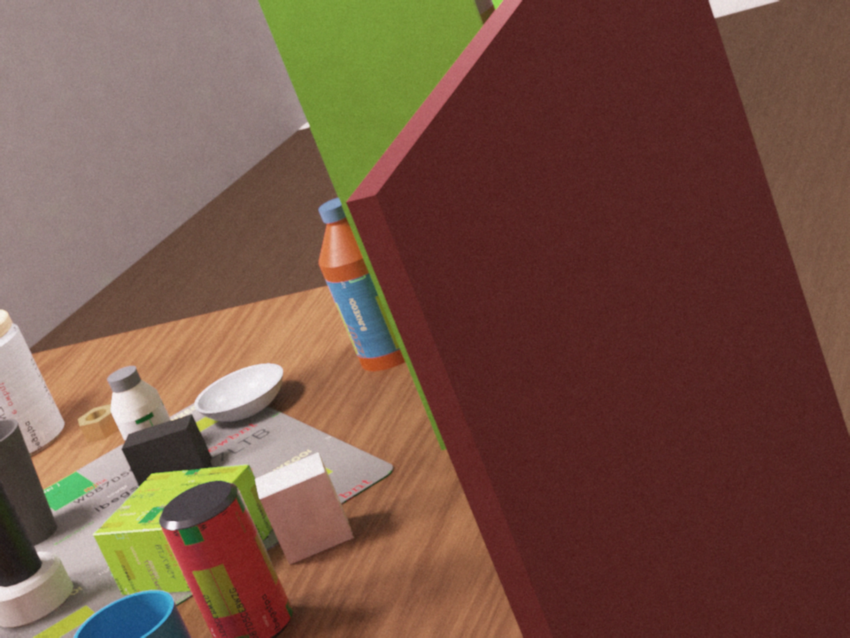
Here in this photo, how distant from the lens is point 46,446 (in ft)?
6.929

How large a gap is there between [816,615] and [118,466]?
698 mm

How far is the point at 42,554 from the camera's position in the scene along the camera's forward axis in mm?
1769

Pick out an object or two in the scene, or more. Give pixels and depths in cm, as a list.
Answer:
- nut [98,424]: 206.9 cm

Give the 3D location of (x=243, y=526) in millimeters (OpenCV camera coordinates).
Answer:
(-139, 159, 1526)

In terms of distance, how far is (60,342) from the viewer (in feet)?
18.220

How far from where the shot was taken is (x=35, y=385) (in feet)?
6.893

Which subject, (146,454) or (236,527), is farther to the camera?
(146,454)

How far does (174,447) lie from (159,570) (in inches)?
8.78

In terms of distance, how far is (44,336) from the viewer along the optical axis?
18.562 ft

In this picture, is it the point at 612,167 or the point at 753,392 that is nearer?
the point at 612,167

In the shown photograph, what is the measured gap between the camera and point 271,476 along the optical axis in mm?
1666

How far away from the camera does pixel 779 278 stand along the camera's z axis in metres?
2.022

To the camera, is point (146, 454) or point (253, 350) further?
point (253, 350)

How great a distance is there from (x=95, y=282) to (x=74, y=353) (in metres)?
3.526

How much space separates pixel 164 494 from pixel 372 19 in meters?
0.448

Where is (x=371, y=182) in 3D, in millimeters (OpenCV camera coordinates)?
(-32, -82, 1200)

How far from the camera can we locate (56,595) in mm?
1733
